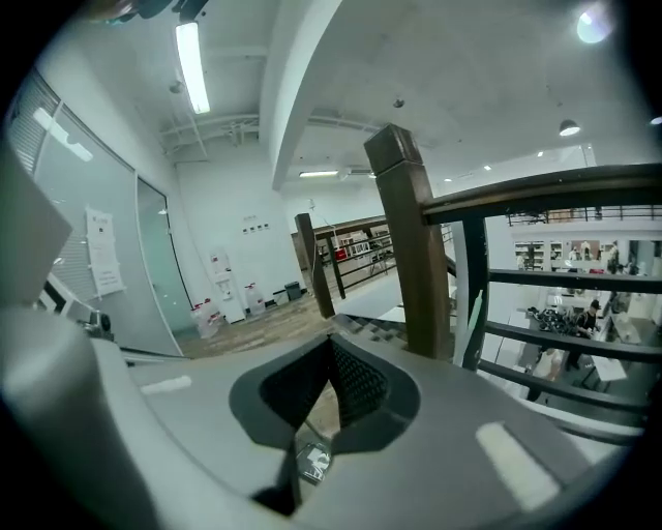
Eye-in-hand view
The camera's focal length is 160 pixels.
Could you tell me how far apart pixel (241, 262) and pixel (369, 297) really are? -> About 2.2 meters
what depth is pixel (241, 262) at -> About 2.5 meters
From where this photo was taken, how far away is pixel (369, 297)? -> About 2.1 meters
Tell me the distance from the viewpoint to pixel (261, 233). -> About 2.7 meters
What's the camera's distance to pixel (328, 214)? -> About 5.5 meters
in the picture how much farther away pixel (329, 201) is than pixel (372, 297) -> About 3.4 meters
